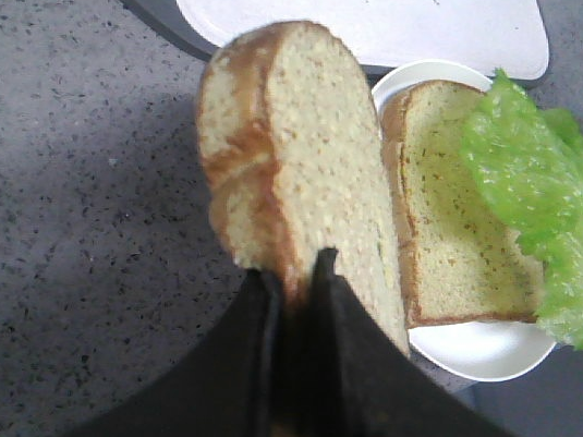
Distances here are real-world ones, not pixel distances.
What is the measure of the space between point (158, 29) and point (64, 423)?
0.169 meters

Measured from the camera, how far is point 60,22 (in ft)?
0.740

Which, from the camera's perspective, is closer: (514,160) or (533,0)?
(514,160)

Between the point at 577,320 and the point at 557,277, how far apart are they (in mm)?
22

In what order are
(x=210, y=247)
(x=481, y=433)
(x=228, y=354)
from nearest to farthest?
(x=481, y=433)
(x=228, y=354)
(x=210, y=247)

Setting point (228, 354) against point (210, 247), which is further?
point (210, 247)

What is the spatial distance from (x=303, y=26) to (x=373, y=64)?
0.585 feet

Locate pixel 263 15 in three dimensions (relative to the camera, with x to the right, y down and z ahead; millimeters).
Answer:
(-15, -106, 277)

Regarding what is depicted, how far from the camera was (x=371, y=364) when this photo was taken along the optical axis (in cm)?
8.2

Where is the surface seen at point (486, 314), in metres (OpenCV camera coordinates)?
(0.106, 0.052, 0.292)

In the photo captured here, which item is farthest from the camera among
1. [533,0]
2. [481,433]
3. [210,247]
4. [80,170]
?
[533,0]

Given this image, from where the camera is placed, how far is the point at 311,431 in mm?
105

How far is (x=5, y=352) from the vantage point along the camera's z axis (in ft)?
0.631

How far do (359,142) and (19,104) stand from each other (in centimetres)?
13.9

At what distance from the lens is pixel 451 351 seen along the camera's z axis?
290 mm

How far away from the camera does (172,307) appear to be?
0.740 feet

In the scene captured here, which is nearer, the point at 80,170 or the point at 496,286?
the point at 80,170

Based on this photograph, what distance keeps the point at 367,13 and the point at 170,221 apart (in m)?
0.181

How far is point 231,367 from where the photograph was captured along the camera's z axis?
0.080 metres

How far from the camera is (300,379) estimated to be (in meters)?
0.110

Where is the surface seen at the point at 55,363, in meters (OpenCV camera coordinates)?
(-0.085, 0.052, 0.200)

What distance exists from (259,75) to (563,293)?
19.8 centimetres

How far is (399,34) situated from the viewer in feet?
1.076
